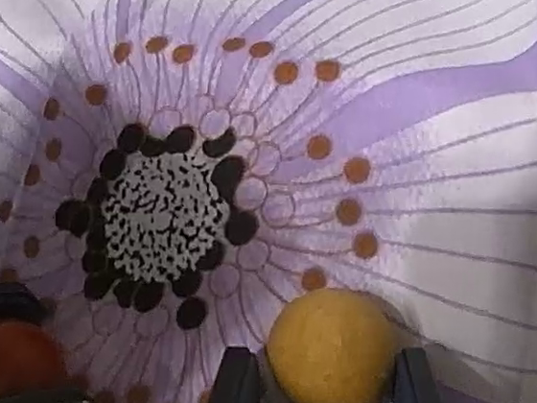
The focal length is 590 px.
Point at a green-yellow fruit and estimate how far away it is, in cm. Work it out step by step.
Pixel: (334, 338)
Opposite edges: (267, 341), (391, 368)
Size in the image = √((391 − 267)² + (368 − 341)²) = 127 px
Actual size ≈ 2.5 cm
Depth = focal length × actual size / size in the image = 590 × 2.5 / 127 = 11.6 cm
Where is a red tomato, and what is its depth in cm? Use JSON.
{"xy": [3, 360], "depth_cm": 11.2}
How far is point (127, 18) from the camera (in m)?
0.15
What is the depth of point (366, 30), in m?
0.14
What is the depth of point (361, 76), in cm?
13.3
